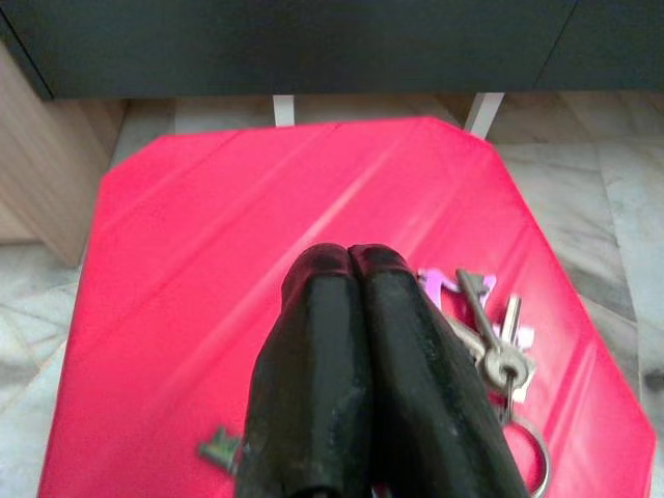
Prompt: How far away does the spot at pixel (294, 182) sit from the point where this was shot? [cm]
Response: 26.7 cm.

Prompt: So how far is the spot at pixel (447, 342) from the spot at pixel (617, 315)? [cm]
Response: 81.9 cm.

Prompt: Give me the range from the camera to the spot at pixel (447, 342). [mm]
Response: 63 mm.

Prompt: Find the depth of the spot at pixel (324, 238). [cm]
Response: 24.3 cm.

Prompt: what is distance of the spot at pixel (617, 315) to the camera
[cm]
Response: 72.1 cm.

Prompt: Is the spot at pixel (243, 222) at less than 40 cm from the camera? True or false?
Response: True.

